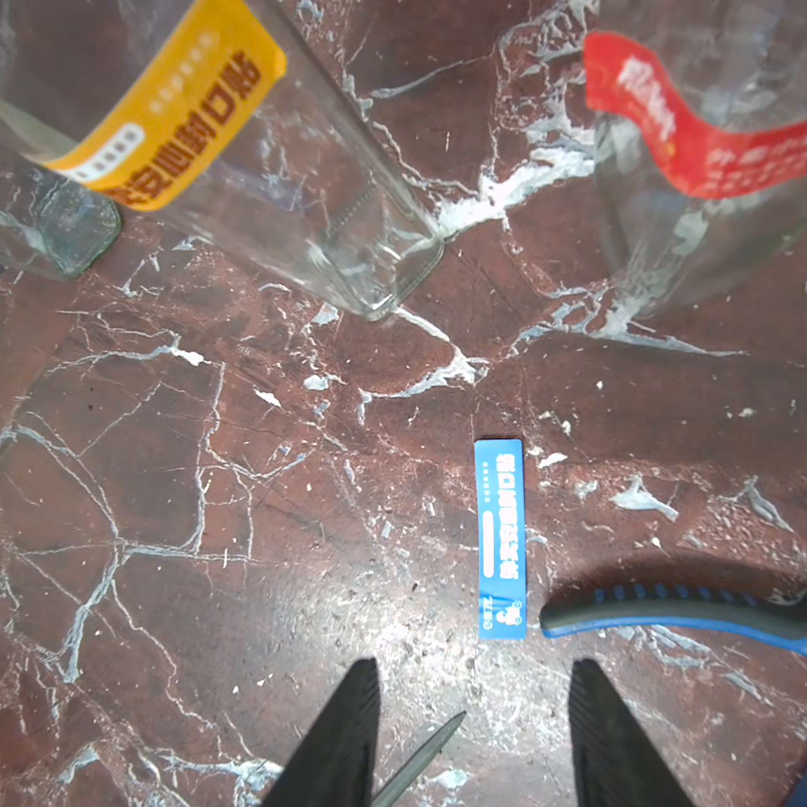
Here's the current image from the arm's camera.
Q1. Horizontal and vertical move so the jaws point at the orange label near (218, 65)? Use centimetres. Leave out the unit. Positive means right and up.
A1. [-5.0, 10.3]

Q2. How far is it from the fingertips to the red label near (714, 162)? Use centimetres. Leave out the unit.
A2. 10.0

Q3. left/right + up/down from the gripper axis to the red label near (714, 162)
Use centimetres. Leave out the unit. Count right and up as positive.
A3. [4.0, 8.8]

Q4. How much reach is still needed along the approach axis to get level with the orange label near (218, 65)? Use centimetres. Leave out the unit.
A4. 4.7

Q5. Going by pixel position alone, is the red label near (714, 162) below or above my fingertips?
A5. above

